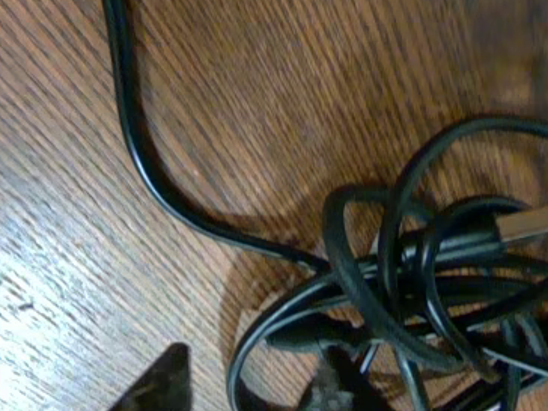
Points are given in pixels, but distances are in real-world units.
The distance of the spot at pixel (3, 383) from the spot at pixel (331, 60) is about 4 inches.
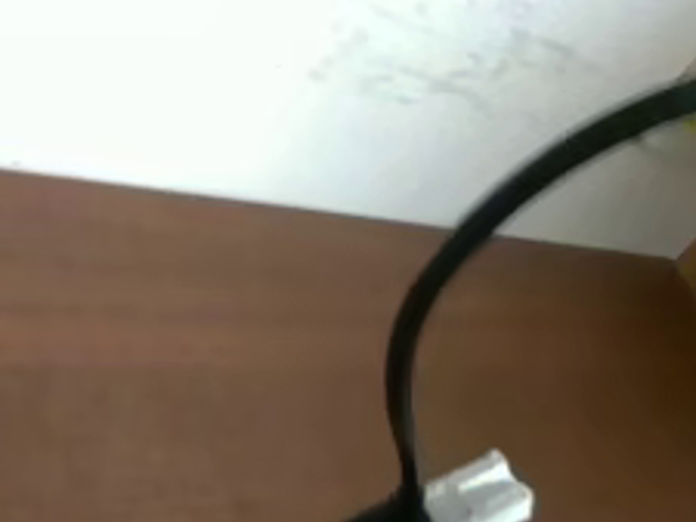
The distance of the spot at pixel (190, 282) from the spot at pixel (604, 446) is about 14 inches.
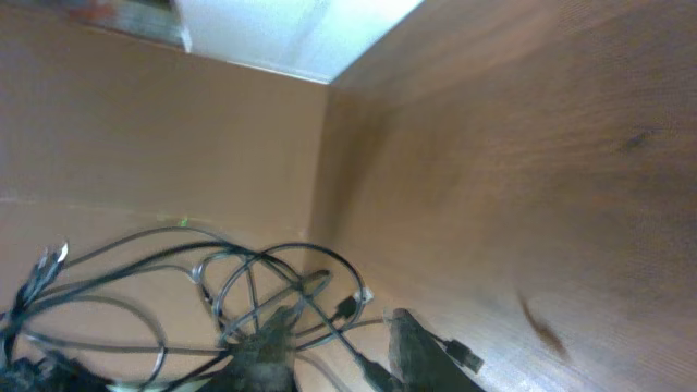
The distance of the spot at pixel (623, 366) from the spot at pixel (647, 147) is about 5 inches.
